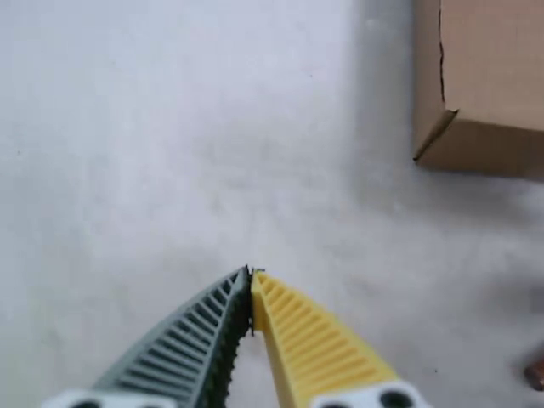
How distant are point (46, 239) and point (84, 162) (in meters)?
0.039

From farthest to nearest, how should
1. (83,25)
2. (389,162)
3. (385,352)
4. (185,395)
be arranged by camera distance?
(83,25) → (389,162) → (385,352) → (185,395)

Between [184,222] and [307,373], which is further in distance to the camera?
[184,222]

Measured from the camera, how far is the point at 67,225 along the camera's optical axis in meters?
0.172

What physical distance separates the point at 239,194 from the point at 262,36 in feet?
0.306

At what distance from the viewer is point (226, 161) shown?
0.183 m

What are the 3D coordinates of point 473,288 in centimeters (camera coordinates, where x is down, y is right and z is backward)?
(3.5, 8.3, -16.1)

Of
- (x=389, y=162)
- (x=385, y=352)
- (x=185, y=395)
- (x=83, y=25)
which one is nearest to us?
(x=185, y=395)

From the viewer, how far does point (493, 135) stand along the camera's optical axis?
0.152 meters

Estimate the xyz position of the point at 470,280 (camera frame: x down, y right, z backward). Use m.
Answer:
(0.032, 0.083, -0.162)

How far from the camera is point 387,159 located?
0.183m

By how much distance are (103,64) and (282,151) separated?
0.108 meters

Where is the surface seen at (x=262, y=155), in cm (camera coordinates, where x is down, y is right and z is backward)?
(-2.4, -0.5, -18.4)

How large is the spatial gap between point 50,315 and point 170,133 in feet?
0.313

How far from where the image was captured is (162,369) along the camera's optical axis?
85 mm

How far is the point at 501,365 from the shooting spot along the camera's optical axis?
151 millimetres

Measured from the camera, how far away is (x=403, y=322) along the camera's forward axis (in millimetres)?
157

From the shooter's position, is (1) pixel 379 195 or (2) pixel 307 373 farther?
(1) pixel 379 195

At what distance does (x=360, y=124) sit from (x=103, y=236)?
132 mm

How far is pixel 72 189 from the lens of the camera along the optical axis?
0.179m

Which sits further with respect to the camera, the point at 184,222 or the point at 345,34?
the point at 345,34

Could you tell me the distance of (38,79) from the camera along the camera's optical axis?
0.201 m

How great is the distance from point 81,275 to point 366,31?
0.617 feet
